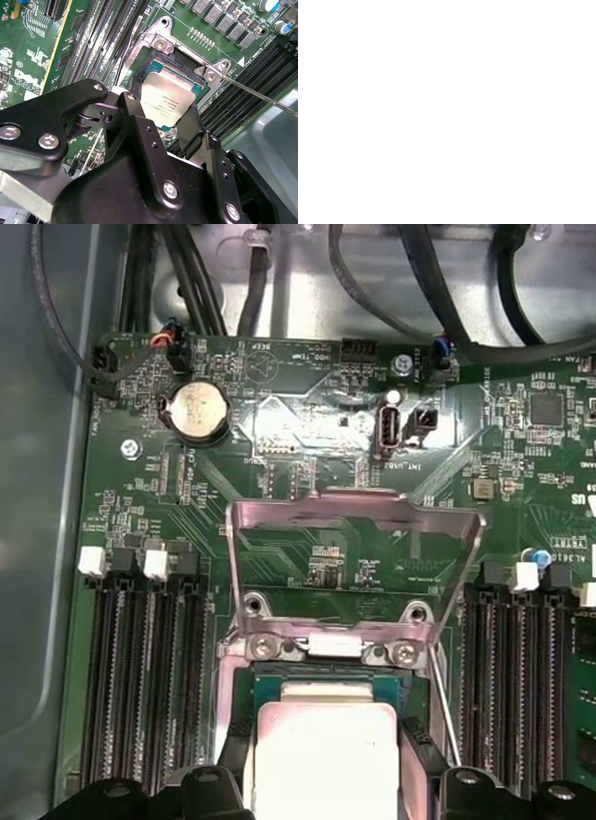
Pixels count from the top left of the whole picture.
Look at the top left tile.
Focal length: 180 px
What's the camera's distance to the thin metal bar at column 261, row 96? I need it in mm.
=> 106
What's the depth of the chip at column 170, row 96 in this frame? I need it in mm.
=> 143
How much farther away does the surface at column 271, row 96 sit than the surface at column 231, row 27? I need it in mm.
=> 30
